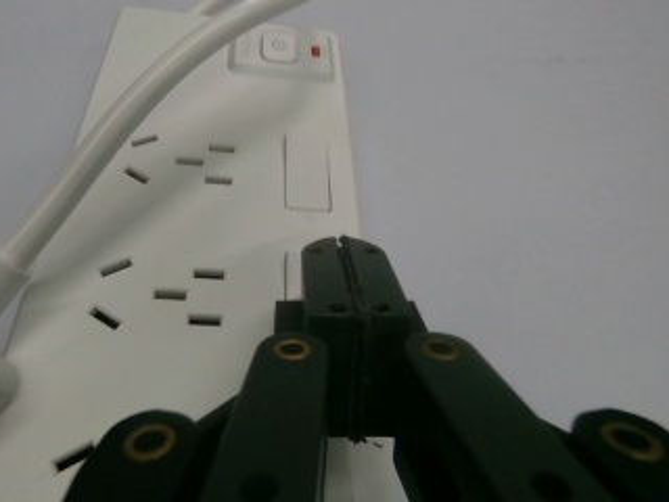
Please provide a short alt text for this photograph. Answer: A dark robotic gripper is positioned above a white power strip on a pale surface.
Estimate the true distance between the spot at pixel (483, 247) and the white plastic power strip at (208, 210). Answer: It comes to 10.3 cm.
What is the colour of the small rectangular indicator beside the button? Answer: Red
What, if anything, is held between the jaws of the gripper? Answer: The gripper's jaws are closed together and hold no visible object.
